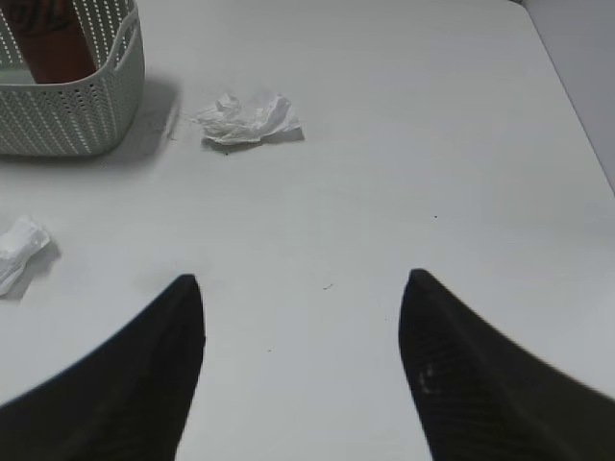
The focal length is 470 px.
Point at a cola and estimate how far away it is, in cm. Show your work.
Position in the image: (53, 37)
Opposite edges: (19, 47), (80, 25)
Apparent size = √((80 - 19)² + (47 - 25)²) = 65 px
True size ≈ 5.1 cm
Distance = focal length · true size / apparent size = 470 · 5.1 / 65 = 36.9 cm
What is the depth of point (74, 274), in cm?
36.2
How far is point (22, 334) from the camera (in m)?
0.331
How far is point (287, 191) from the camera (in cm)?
41.8
